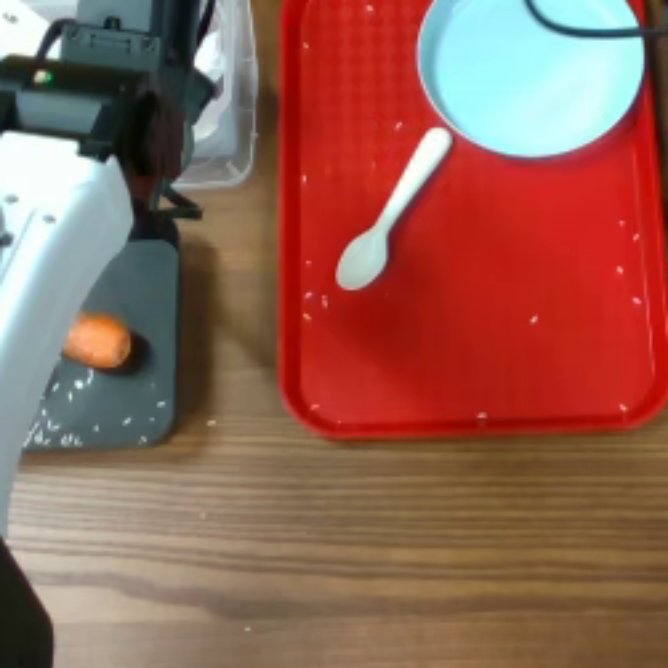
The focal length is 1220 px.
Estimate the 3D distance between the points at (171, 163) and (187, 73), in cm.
17.9
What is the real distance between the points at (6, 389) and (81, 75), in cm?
16.0
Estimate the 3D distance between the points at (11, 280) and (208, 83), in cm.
30.7
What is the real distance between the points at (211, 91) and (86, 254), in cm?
25.9
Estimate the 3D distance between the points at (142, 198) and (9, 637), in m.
0.217
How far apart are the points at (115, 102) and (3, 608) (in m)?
0.225
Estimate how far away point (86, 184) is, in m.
0.515
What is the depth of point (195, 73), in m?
0.752
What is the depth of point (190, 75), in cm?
75.1
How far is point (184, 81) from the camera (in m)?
0.750
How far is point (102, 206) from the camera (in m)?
0.528
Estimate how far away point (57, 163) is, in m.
0.516
